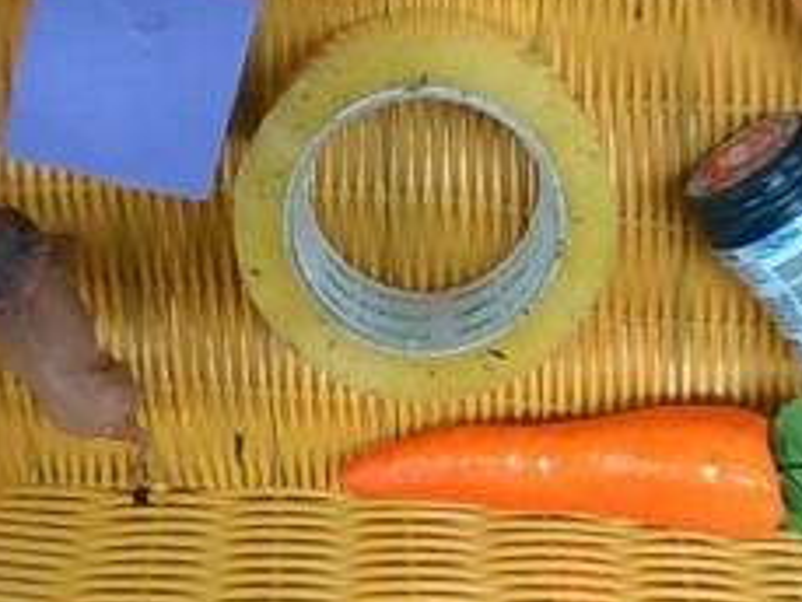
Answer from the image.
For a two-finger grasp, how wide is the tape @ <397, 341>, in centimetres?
Approximately 10.9 centimeters
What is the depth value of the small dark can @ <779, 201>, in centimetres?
Approximately 39.2 centimeters
